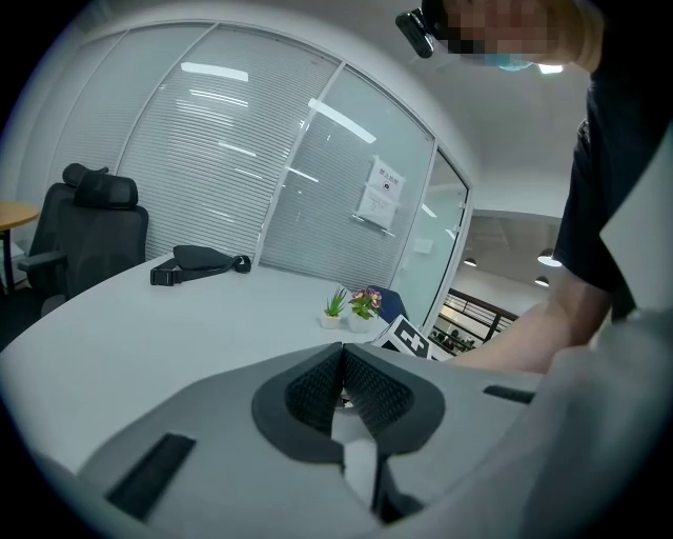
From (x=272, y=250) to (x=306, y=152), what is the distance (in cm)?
62.4

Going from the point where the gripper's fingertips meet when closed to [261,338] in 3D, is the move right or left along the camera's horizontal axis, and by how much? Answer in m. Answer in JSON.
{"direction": "left", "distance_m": 0.188}

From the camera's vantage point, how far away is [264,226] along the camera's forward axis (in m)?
0.83

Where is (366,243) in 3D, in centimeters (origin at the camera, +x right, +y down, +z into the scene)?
(20.9, -17.8, 114.8)

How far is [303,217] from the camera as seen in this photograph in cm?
92.2

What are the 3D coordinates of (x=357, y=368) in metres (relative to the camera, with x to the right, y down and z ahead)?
(0.012, 0.063, 0.089)

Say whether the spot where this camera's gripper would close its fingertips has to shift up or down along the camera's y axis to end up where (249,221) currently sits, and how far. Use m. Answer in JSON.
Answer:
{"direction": "up", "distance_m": 0.310}

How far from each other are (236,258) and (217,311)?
40.6 cm

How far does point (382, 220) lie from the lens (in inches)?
45.13

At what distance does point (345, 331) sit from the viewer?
0.50 m

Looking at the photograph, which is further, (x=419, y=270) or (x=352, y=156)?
(x=419, y=270)

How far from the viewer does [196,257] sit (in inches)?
19.98

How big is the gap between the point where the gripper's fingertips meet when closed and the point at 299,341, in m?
0.32

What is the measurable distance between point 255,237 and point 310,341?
2.287ft

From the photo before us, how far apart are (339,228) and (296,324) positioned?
73.7 centimetres

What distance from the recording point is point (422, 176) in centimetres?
120.9

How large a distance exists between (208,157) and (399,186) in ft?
4.22

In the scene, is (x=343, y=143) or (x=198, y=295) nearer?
(x=198, y=295)

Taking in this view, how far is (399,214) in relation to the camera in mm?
1203

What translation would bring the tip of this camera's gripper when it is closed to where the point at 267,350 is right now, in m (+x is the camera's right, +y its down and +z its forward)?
(-0.161, 0.126, 0.197)

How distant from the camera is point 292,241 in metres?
0.94

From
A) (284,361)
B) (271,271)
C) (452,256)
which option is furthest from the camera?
(452,256)

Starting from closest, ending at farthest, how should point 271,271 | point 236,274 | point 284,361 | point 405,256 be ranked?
point 284,361, point 236,274, point 271,271, point 405,256

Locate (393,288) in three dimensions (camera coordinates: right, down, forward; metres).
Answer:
(0.502, 0.191, 1.378)

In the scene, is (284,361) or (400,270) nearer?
(284,361)

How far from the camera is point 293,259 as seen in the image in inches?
38.00

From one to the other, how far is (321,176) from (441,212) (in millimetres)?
1350
